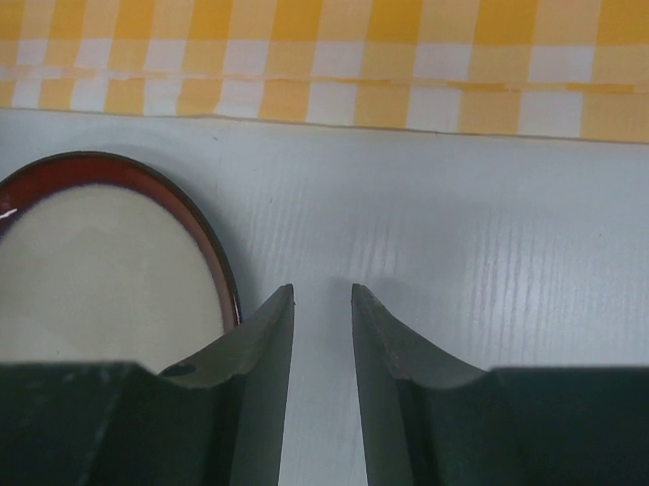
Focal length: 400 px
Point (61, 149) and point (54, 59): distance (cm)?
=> It comes to 5.7 centimetres.
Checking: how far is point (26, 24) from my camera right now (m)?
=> Around 0.250 metres.
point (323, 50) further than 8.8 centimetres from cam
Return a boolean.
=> true
